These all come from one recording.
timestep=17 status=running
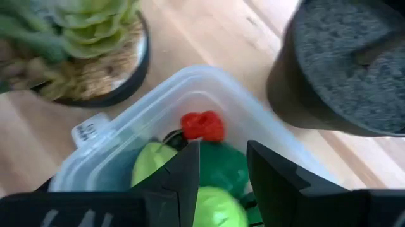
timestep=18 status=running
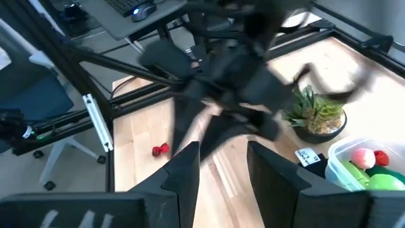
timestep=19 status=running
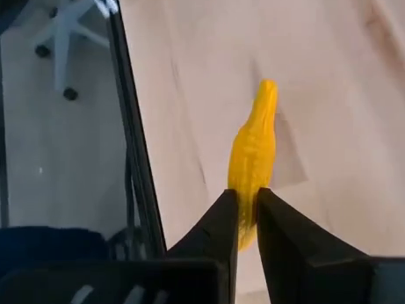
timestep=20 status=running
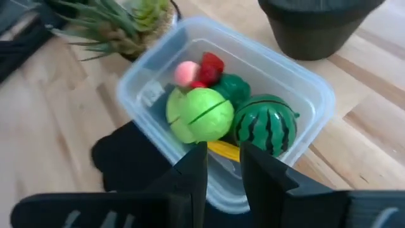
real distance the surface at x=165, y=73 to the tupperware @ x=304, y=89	0.147 metres
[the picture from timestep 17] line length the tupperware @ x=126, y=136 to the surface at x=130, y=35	0.079 metres
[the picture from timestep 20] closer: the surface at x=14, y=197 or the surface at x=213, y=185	the surface at x=213, y=185
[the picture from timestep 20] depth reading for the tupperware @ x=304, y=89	0.167 metres
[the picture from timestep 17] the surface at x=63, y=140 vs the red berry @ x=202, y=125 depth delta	0.029 metres
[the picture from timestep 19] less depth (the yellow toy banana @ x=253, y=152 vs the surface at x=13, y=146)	the yellow toy banana @ x=253, y=152
